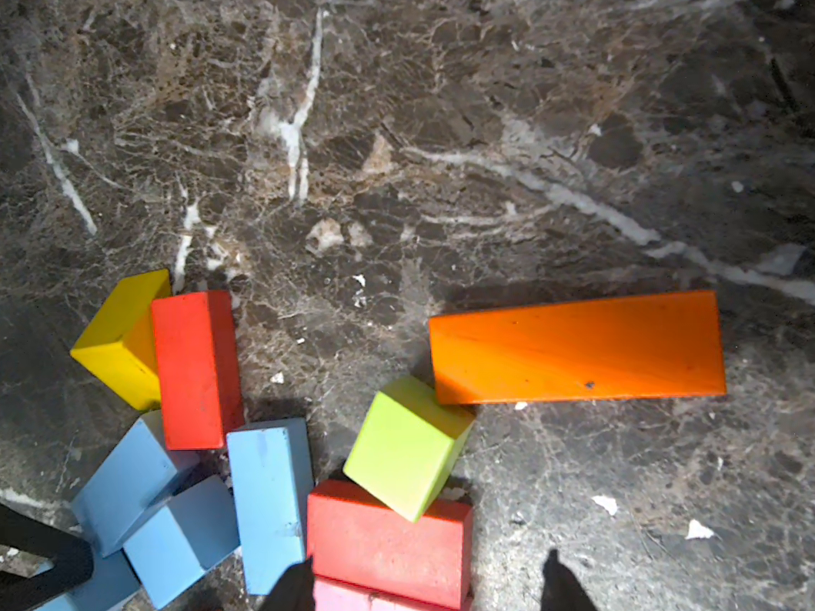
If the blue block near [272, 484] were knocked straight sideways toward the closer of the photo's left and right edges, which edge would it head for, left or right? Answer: left
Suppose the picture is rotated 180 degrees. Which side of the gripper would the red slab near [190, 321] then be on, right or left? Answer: right
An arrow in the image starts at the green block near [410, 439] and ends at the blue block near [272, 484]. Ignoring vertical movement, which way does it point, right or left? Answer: left
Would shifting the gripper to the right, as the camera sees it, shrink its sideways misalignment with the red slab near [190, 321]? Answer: no
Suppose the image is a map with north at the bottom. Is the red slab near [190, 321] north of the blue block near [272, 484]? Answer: no
